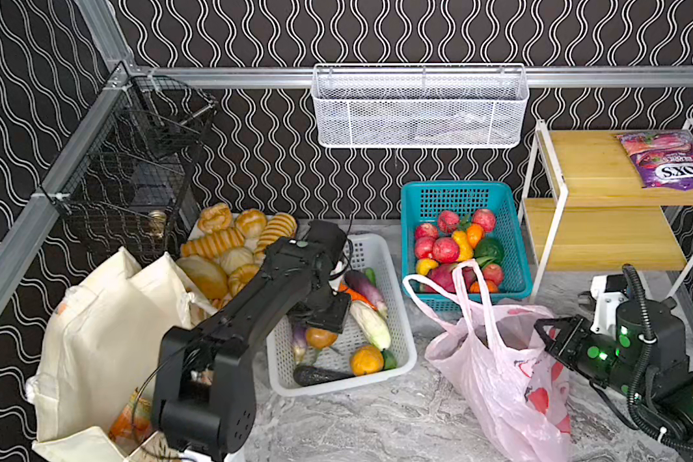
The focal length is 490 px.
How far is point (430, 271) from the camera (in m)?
1.049
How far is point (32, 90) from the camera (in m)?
0.716
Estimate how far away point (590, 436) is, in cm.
89.0
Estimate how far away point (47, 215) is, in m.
0.703
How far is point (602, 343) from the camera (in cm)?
62.4
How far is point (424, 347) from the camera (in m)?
0.886
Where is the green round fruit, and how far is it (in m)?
(488, 249), 1.095 m
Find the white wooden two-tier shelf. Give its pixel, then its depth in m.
(595, 200), 0.805 m
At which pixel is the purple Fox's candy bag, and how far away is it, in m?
(675, 158), 0.822 m
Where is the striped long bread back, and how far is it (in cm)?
(209, 244), 113.2 cm
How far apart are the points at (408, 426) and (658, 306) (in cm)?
51.0
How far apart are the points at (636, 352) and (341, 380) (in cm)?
48.7
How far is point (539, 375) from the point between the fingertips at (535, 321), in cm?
10.3
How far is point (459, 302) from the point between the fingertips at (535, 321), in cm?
12.3
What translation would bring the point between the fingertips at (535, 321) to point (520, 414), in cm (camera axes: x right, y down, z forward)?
-2.6, 13.7, -1.1
